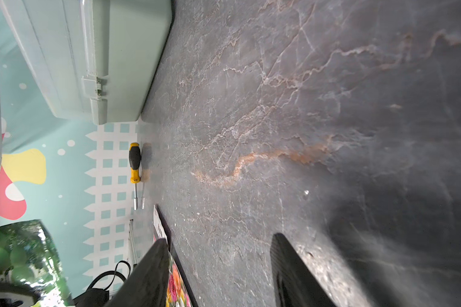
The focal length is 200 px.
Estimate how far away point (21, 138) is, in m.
0.605
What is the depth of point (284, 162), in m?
0.119
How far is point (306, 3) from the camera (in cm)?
10.8
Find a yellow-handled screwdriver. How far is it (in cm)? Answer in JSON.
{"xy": [135, 156], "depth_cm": 57.7}
